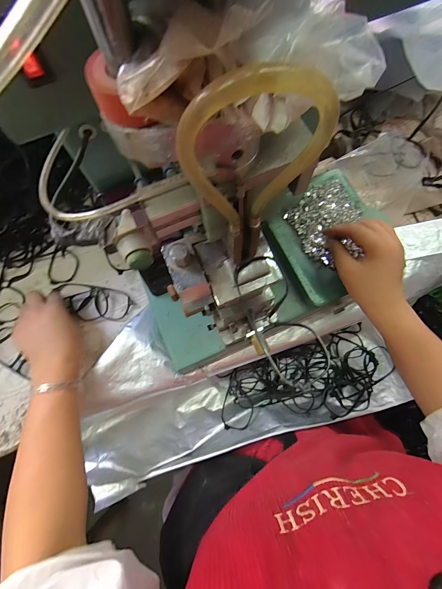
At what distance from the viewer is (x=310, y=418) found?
17.78 inches

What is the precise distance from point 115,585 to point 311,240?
43.4 centimetres

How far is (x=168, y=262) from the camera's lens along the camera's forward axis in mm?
289

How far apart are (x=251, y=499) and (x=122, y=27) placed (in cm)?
35.8

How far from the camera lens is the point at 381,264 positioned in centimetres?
32.4

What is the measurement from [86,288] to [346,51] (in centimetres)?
47.1

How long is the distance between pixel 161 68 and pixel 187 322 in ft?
1.094

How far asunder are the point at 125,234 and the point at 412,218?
509 millimetres

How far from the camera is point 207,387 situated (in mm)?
528

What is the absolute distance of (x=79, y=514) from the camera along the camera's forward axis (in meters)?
0.312

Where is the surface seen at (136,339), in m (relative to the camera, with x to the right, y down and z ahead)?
(-0.127, 0.068, 0.432)

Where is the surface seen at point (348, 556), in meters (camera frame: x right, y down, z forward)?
(0.089, 0.182, 0.196)

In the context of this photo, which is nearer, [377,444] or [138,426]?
[377,444]

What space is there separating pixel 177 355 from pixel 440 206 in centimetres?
51.7

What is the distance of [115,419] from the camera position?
0.507m

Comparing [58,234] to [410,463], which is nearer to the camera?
[58,234]

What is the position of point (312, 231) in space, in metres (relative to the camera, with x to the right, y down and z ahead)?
(0.140, -0.097, 0.434)

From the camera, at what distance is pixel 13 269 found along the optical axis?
1.654 ft

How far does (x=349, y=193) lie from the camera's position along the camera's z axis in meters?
0.446

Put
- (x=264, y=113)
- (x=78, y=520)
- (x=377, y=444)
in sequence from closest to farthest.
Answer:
(x=264, y=113), (x=78, y=520), (x=377, y=444)

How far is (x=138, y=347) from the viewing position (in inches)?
16.96

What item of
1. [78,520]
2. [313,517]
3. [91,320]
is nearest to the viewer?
[313,517]

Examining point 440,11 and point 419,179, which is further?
point 419,179
